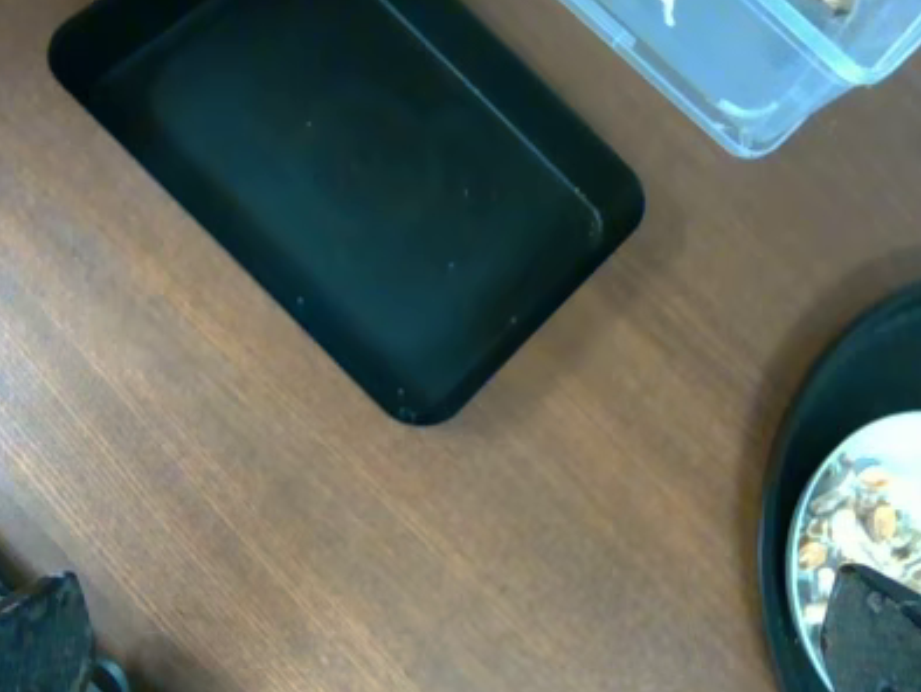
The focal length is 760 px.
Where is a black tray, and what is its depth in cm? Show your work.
Position in the image: (403, 185)
Edges: (228, 249), (466, 11)
Apparent span = sqrt((466 - 228)**2 + (249 - 11)**2) = 337 px
True span ~ 19.6 cm
Depth = focal length * true span / apparent span = 760 * 19.6 / 337 = 44.2 cm
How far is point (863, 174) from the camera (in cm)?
49.1
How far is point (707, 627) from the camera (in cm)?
41.2
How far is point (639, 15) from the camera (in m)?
0.473
